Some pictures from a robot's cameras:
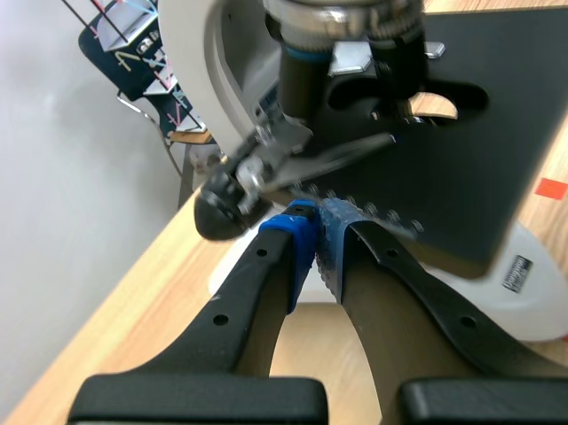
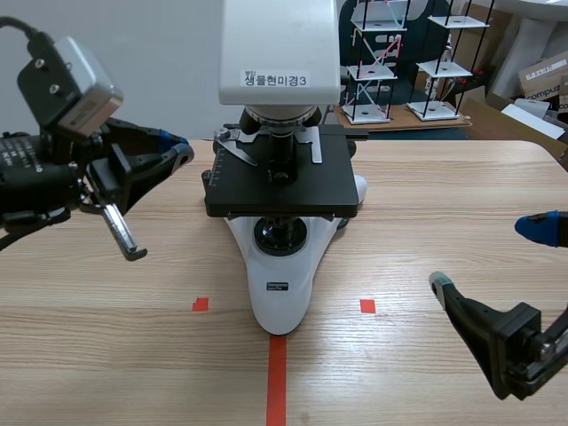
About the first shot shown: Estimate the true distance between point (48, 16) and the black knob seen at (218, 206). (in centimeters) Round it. My estimate is 131 cm.
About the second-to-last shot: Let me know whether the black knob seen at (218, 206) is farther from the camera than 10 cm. yes
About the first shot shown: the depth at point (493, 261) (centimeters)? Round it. 11 cm.
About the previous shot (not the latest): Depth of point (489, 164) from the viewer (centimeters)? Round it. It's roughly 13 cm from the lens.
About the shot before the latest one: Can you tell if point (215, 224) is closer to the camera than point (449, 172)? no
